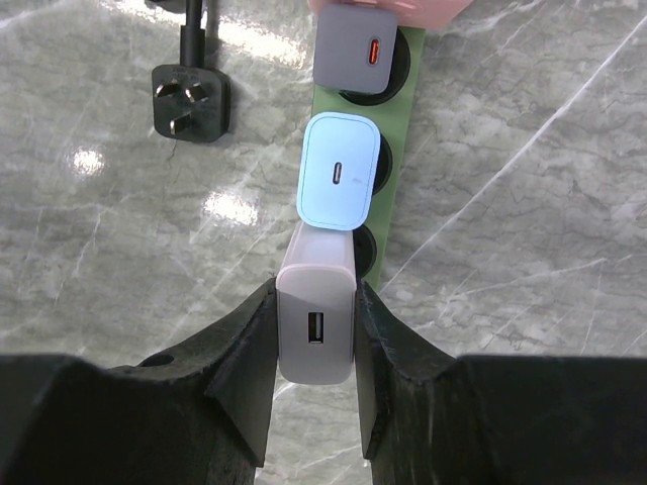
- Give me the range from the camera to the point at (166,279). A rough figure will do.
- Approximately 24 centimeters.
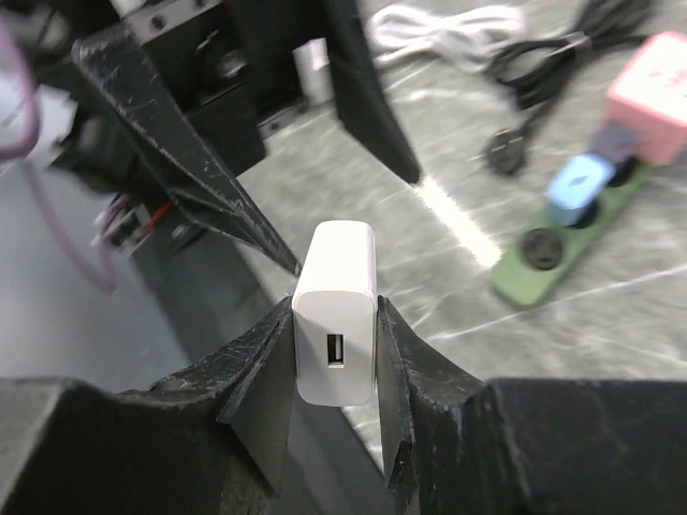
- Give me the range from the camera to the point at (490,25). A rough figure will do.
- Approximately 40 centimeters.
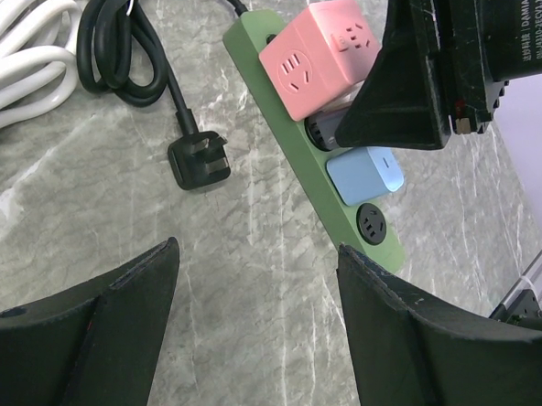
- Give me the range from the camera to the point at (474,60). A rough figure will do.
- Approximately 17 centimeters.
